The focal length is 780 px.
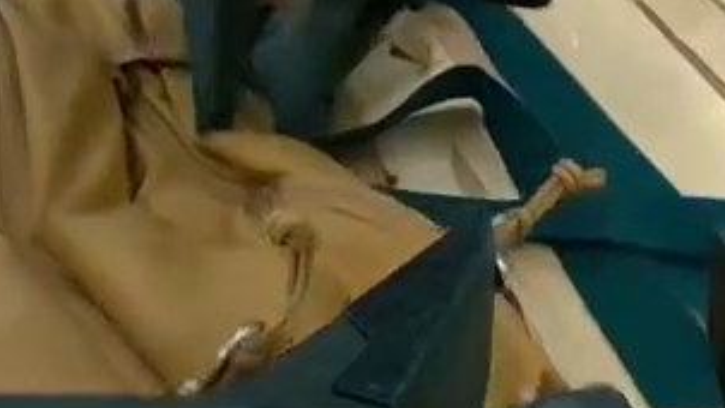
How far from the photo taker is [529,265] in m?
0.285

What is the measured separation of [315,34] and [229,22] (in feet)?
0.094

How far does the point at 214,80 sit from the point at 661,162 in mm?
172

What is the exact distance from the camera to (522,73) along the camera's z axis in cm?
36.9

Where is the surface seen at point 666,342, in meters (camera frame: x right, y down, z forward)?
(0.096, 0.044, 0.237)

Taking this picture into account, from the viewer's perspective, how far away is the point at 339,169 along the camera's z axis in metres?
0.282

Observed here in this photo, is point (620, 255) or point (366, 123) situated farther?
point (366, 123)

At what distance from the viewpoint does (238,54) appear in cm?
28.5

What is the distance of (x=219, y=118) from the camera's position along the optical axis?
284 mm

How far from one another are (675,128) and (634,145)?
0.019 metres

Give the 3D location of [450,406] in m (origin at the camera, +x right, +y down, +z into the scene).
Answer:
(0.009, 0.019, 0.076)

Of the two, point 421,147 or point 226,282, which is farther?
point 421,147

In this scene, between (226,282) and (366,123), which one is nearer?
(226,282)

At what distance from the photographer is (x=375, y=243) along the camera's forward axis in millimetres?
247

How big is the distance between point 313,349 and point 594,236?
0.727ft

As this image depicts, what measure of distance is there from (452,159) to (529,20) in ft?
0.385

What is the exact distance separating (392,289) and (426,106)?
28.6cm

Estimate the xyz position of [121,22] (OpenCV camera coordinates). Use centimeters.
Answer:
(-9.0, -7.0, 31.8)

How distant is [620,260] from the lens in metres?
0.268

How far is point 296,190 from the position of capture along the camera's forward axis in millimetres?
270

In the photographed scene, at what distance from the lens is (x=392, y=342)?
71mm
